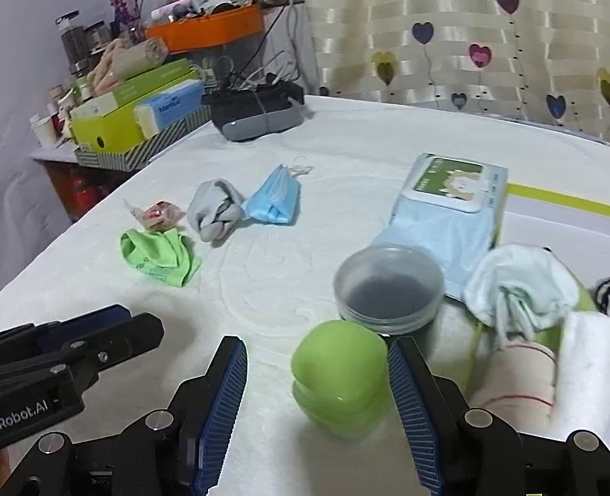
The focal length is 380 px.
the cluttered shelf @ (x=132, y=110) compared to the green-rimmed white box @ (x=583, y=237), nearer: The green-rimmed white box
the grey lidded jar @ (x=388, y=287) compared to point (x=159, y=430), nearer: Point (x=159, y=430)
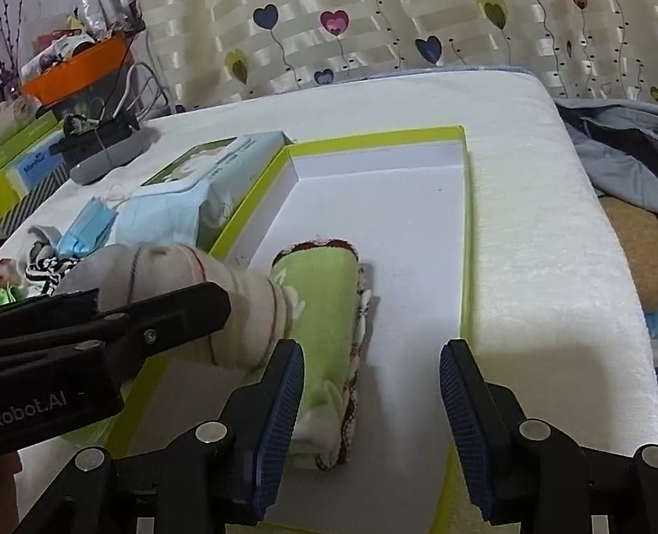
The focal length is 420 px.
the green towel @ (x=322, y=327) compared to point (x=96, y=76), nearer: The green towel @ (x=322, y=327)
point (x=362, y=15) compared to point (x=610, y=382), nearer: Point (x=610, y=382)
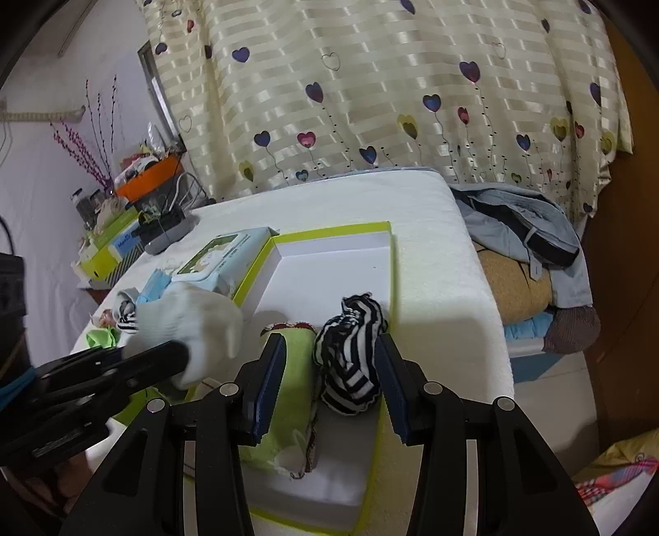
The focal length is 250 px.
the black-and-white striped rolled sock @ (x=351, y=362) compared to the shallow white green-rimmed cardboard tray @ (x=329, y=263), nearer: The black-and-white striped rolled sock
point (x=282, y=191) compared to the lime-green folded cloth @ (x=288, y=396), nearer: The lime-green folded cloth @ (x=288, y=396)
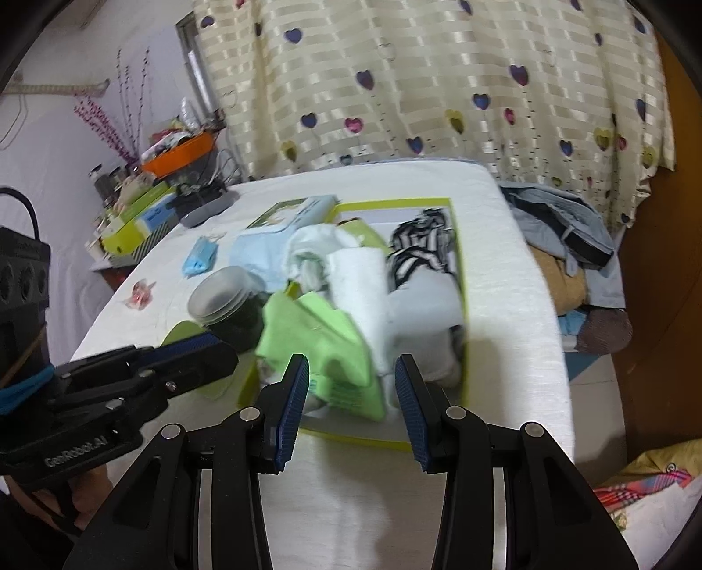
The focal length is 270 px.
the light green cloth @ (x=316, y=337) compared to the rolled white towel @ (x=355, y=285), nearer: The light green cloth
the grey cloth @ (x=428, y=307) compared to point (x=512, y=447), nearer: Point (x=512, y=447)
